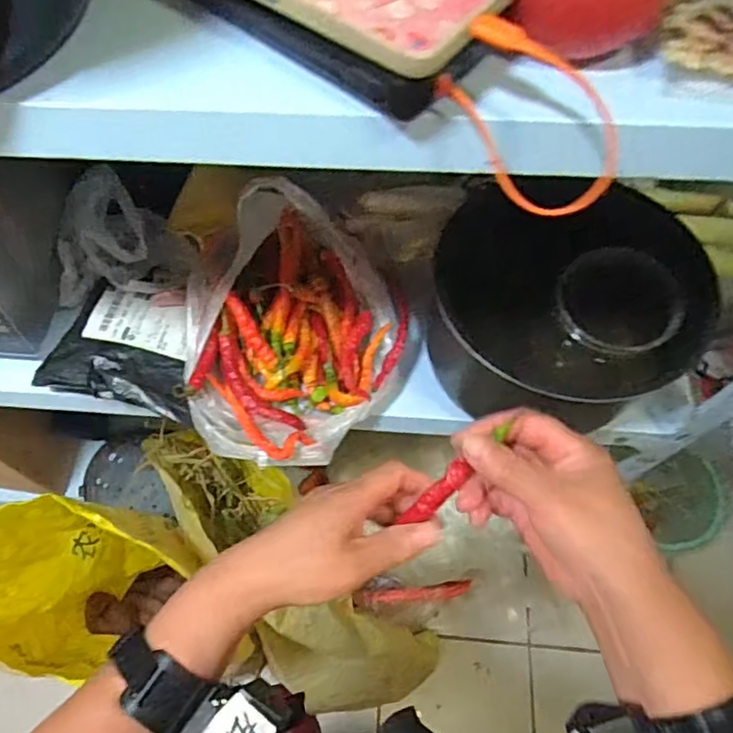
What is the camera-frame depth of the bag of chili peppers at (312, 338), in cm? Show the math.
Edge pixels: (280, 176), (280, 465)
True span across the view: about 28.5 cm
Apparent span = 465 - 176 = 289 px
Focal length: about 610 px
Depth = focal length * true span / apparent span = 610 * 28.5 / 289 = 60.2 cm
